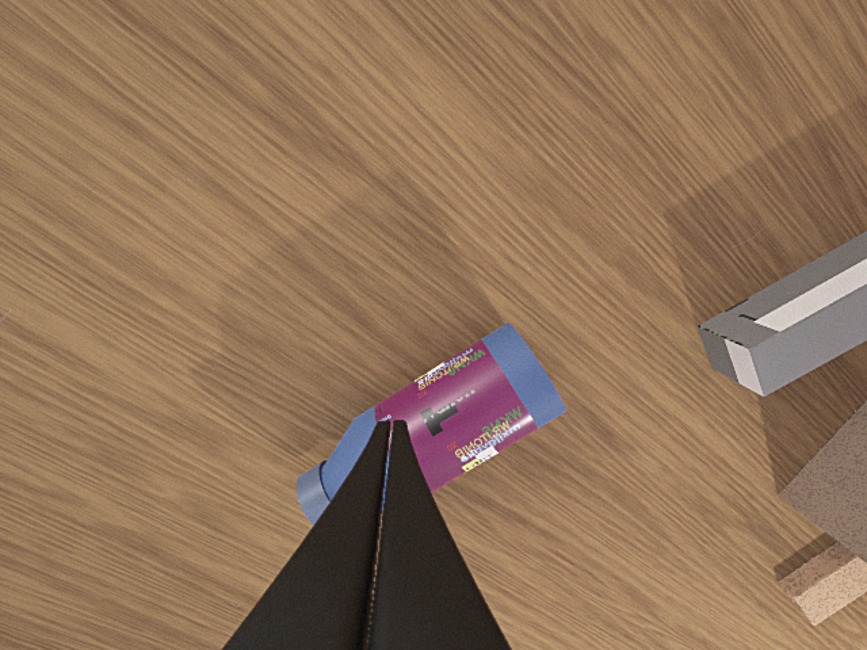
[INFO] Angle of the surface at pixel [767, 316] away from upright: 0 degrees
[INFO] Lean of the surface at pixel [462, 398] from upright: 49 degrees
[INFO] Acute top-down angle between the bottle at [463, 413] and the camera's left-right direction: 32 degrees
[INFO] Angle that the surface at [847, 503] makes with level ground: 90 degrees
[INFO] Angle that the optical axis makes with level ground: 71 degrees
